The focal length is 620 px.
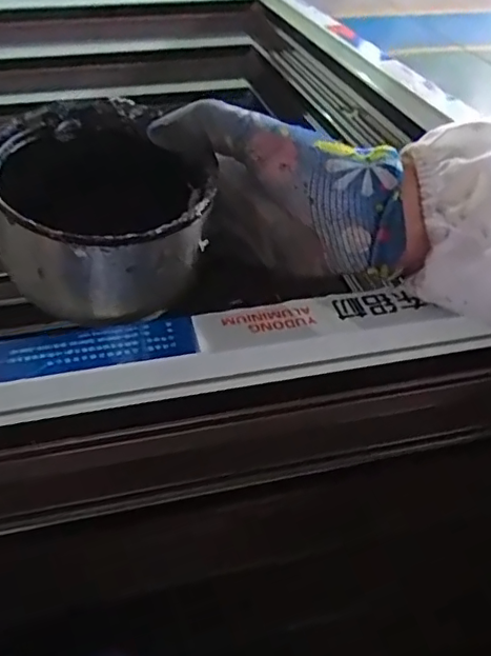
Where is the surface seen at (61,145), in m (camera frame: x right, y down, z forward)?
(-0.092, -0.091, 0.307)

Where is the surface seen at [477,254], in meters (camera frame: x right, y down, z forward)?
(0.094, -0.030, 0.248)

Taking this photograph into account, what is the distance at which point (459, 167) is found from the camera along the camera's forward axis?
25.7 centimetres

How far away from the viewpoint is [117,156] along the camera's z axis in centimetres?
31.8

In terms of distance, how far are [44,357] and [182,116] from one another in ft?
0.406

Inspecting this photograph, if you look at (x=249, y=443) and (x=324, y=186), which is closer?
(x=324, y=186)

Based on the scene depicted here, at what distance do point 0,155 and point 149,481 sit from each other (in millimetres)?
167

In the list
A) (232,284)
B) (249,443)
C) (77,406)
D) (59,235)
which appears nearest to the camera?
(59,235)

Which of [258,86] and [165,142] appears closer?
[165,142]

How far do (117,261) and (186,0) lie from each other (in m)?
0.891

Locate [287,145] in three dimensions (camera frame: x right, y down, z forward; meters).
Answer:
(0.019, -0.080, 0.272)

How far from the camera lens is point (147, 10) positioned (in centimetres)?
95.4

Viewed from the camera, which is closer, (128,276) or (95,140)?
(128,276)

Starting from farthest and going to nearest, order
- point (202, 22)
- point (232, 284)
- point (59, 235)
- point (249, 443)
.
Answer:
point (202, 22), point (232, 284), point (249, 443), point (59, 235)

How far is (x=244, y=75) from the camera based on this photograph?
1.063m

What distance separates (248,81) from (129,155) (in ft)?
2.615

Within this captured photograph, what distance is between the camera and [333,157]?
27.4cm

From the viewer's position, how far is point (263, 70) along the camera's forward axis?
1.067m

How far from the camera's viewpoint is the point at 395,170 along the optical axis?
270 millimetres

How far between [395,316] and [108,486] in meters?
0.158

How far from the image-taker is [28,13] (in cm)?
93.6

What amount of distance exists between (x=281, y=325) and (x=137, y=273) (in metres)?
0.067

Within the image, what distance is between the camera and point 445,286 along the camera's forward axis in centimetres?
26.4
